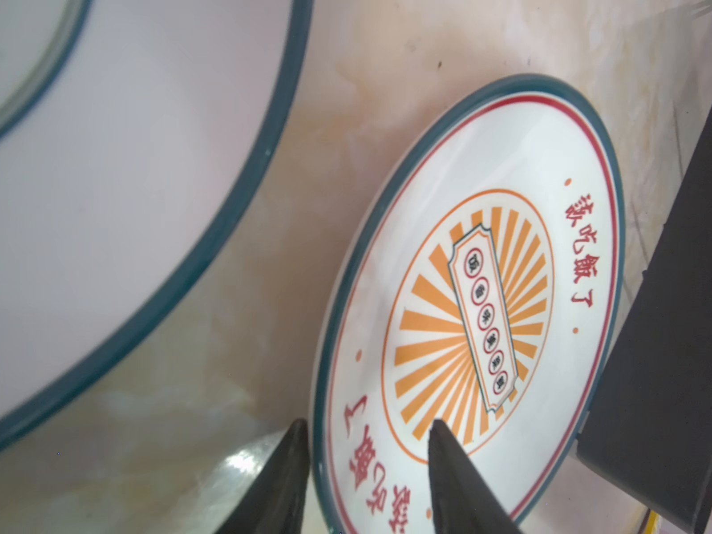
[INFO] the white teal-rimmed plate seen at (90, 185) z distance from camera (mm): 54
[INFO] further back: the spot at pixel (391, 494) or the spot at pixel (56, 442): spot at pixel (391, 494)
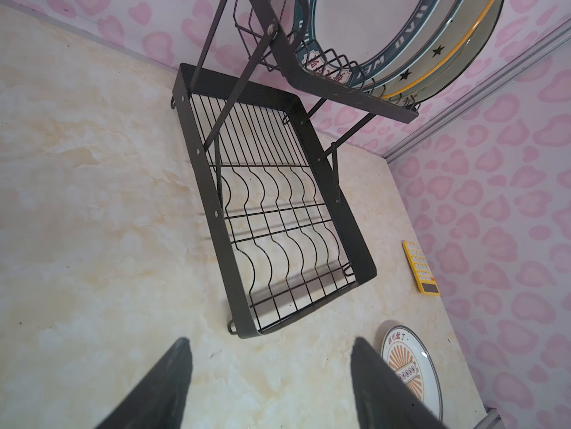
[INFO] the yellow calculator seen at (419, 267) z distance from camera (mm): 680
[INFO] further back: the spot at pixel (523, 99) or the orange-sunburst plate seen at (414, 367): spot at pixel (523, 99)
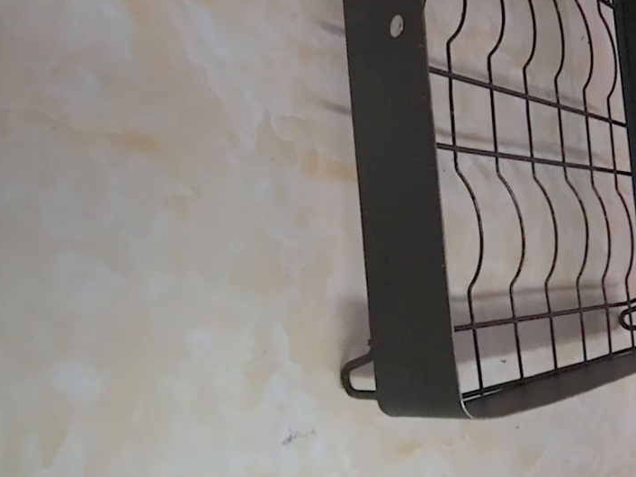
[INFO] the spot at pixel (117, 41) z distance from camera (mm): 253
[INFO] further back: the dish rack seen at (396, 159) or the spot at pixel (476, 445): spot at pixel (476, 445)
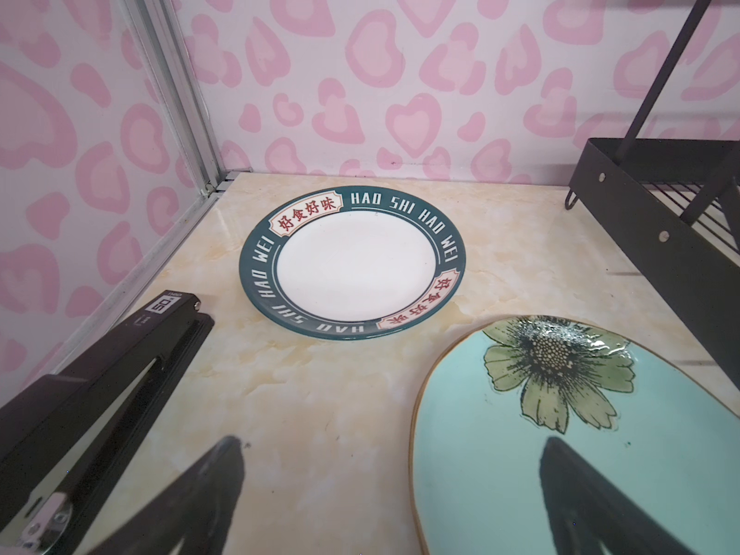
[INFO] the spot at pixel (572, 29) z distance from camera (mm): 331
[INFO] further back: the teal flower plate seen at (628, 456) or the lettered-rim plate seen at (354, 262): lettered-rim plate
